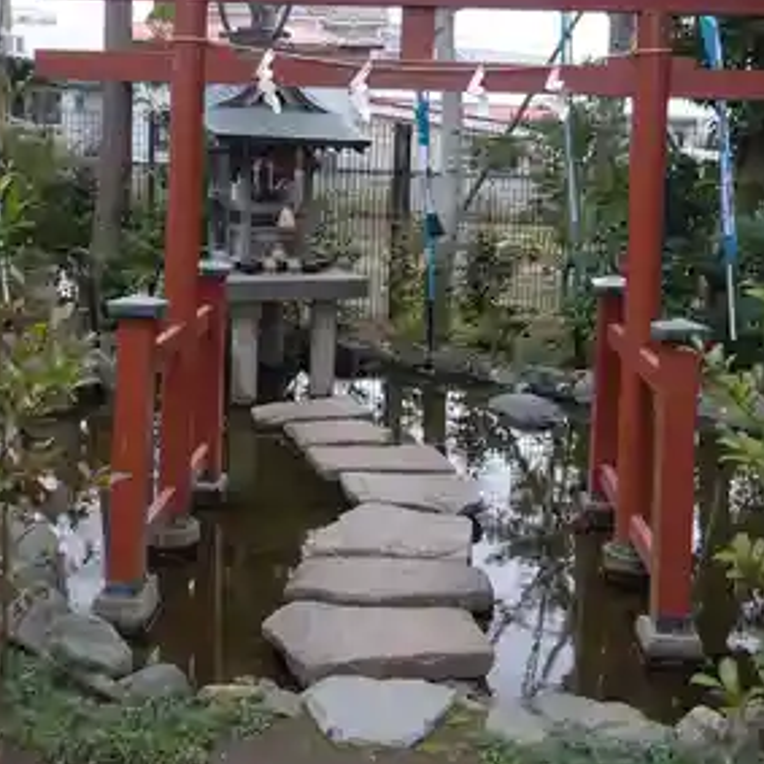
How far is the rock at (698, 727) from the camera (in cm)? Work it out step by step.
Edges: (673, 727), (729, 727)
Real span ≈ 17.6 cm
Span in pixels = 729 − 673 = 56 px
Focal length ≈ 1180 px
Depth = focal length × real span ÷ span in pixels = 1180 × 17.6 ÷ 56 = 370.9 cm
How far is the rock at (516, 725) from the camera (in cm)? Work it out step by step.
Edges: (487, 713), (549, 732)
Real span ≈ 21.0 cm
Span in pixels = √((549 − 487)² + (732 − 713)²) = 65 px
Depth = focal length × real span ÷ span in pixels = 1180 × 21.0 ÷ 65 = 381.2 cm
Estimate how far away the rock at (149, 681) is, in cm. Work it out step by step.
Edges: (118, 684), (187, 678)
Real span ≈ 23.6 cm
Span in pixels = √((187 − 118)² + (684 − 678)²) = 69 px
Depth = focal length × real span ÷ span in pixels = 1180 × 23.6 ÷ 69 = 403.6 cm
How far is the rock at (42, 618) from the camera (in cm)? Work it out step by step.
Edges: (53, 590), (24, 649)
Real span ≈ 23.3 cm
Span in pixels = √((53 − 24)² + (649 − 590)²) = 66 px
Depth = focal length × real span ÷ span in pixels = 1180 × 23.3 ÷ 66 = 416.6 cm
